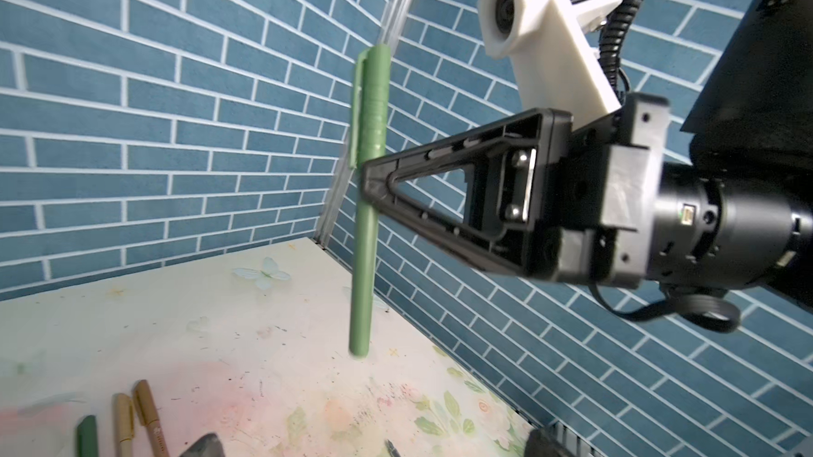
Which way should someone move the green pen located at column 86, row 432 so it appears centred left-to-right in the photo, with the camera unchanged?
right
right or left: where does the blue pen located at column 393, row 453 have to go to get to the green pen located at column 86, row 432?
left
Which direction, right or left, gets the blue pen located at column 393, row 453 over to the tan pen located at column 143, row 400?
left
